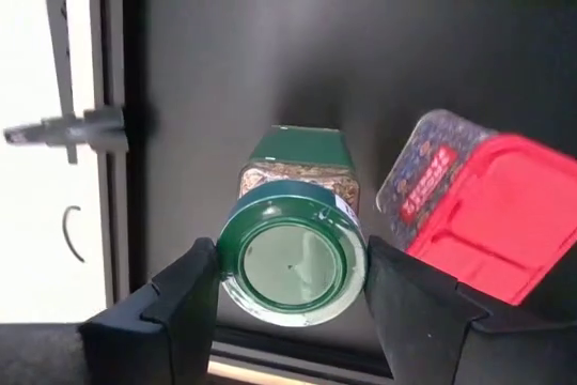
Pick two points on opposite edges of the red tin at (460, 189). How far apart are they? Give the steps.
Actual span ≈ 9.1 cm
Edges: (398, 157), (571, 247)
Span in the image = √((571 - 398)² + (247 - 157)²) = 195 px
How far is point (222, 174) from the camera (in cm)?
23.8
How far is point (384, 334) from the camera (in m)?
0.088
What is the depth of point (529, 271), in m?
0.133
